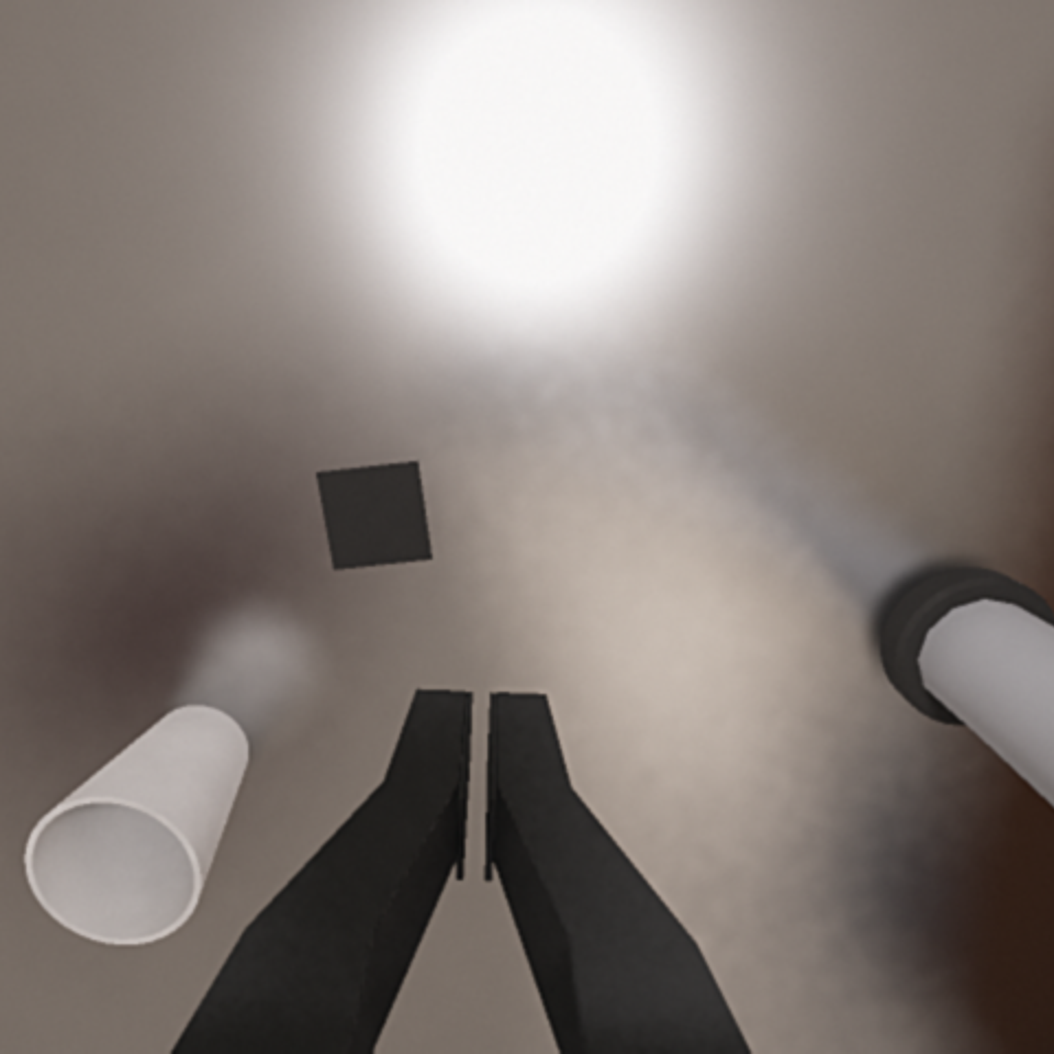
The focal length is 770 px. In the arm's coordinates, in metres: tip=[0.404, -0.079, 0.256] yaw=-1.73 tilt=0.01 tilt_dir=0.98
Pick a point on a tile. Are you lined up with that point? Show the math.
Tile: at (374, 514)
Going straight down, the gripper lands at: (497, 457)
Error right in the picture ≈ -0.066 m
Error up in the picture ≈ -0.035 m
Picture right, in the arm's axes = (cos(yaw), sin(yaw)) = (cos(-1.73), sin(-1.73)) = (-0.159, -0.987)
Picture up, in the arm's axes = (-sin(yaw), cos(yaw)) = (0.987, -0.159)
Move = error right × picture right + error up × picture up = -0.066 × (-0.159, -0.987) + (-0.035) × (0.987, -0.159) = (-0.024, 0.071) m
New position = tip + move = (0.404, -0.079) + (-0.024, 0.071) = (0.380, -0.008) m
Distance to move = √((-0.024)² + 0.071²) = 0.075 m
Lined up (within 0.02 m)? 0.075 ≥ 0.02, so no
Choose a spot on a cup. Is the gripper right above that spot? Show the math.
Cup: at (126, 848)
Going straight down, the gripper lands at: (497, 457)
Error right in the picture ≈ -0.194 m
Error up in the picture ≈ -0.213 m
Picture right, in the arm's axes = (cos(yaw), sin(yaw)) = (cos(-1.73), sin(-1.73)) = (-0.159, -0.987)
Picture up, in the arm's axes = (-sin(yaw), cos(yaw)) = (0.987, -0.159)
Move = error right × picture right + error up × picture up = -0.194 × (-0.159, -0.987) + (-0.213) × (0.987, -0.159) = (-0.179, 0.225) m
New position = tip + move = (0.404, -0.079) + (-0.179, 0.225) = (0.225, 0.146) m
Distance to move = √((-0.179)² + 0.225²) = 0.288 m
Lined up (within 0.02 m)? 0.288 ≥ 0.02, so no
